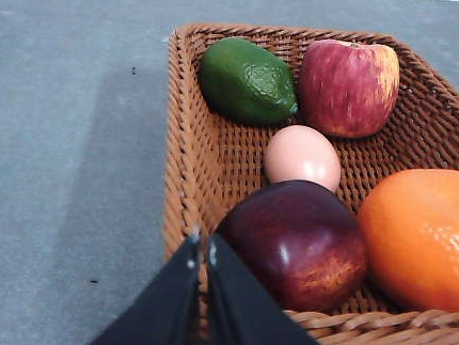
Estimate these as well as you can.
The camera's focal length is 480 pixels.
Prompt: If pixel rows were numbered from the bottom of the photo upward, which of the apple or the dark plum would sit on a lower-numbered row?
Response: The dark plum.

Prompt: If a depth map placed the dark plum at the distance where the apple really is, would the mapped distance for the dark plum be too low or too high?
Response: Too high.

